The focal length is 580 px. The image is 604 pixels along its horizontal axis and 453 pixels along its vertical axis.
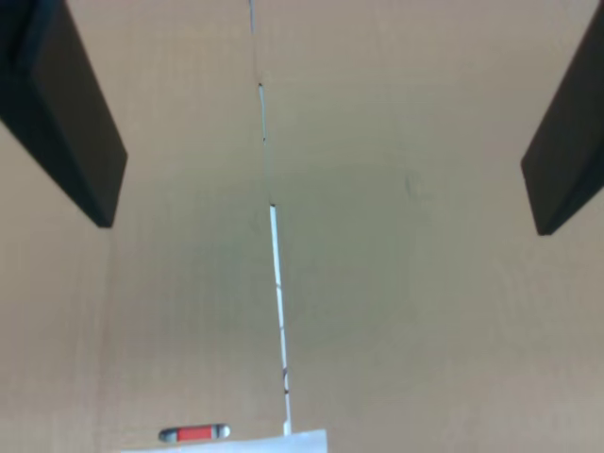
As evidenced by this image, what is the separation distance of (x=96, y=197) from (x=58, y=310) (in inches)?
6.77

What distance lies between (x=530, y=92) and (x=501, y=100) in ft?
0.066

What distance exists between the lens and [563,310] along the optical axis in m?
0.275

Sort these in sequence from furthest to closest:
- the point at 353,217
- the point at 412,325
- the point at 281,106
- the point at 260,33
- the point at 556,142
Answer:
the point at 260,33
the point at 281,106
the point at 353,217
the point at 412,325
the point at 556,142

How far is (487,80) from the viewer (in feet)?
1.137

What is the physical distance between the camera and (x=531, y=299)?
27.7 cm

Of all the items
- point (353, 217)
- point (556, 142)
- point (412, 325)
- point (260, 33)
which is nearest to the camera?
point (556, 142)

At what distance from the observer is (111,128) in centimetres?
11.4

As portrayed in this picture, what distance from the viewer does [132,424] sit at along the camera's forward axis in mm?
236

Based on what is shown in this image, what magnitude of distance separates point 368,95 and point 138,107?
128mm

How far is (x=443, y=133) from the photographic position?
1.064ft

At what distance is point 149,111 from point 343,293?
0.145 m

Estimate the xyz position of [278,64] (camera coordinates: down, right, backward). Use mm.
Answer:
(-94, -15, -341)

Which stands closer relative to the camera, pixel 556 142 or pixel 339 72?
pixel 556 142

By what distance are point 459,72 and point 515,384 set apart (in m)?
0.185

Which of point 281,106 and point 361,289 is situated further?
point 281,106

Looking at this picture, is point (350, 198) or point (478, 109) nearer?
point (350, 198)

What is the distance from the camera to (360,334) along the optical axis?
26.2cm

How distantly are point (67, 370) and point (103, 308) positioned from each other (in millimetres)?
30

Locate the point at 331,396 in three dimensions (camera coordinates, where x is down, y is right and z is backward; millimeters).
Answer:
(73, 11, -247)

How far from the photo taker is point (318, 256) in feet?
0.920

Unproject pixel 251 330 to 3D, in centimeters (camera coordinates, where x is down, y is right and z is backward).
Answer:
(4.7, -2.4, -25.9)

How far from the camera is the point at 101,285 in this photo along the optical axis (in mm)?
265
